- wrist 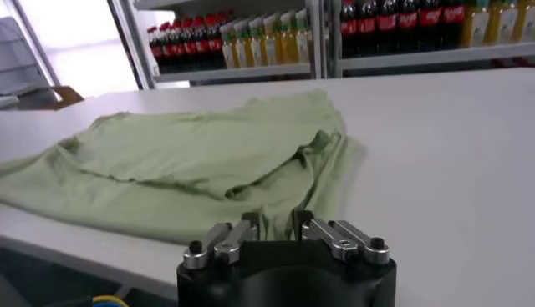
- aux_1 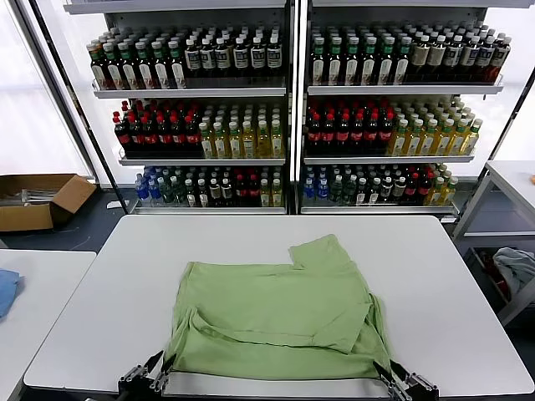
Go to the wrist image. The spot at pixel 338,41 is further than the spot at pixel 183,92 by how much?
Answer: ~33.6 cm.
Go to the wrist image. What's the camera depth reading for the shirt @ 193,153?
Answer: ~42.6 cm.
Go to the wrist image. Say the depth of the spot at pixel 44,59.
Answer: ~276.0 cm.
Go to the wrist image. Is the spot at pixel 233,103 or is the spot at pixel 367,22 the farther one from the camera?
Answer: The spot at pixel 367,22.
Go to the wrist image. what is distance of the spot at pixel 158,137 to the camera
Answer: ~51.0 cm.
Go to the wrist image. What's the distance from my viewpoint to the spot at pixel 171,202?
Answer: ~33.0 cm.
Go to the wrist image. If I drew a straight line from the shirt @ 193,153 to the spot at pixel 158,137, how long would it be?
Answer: ~12.6 cm.
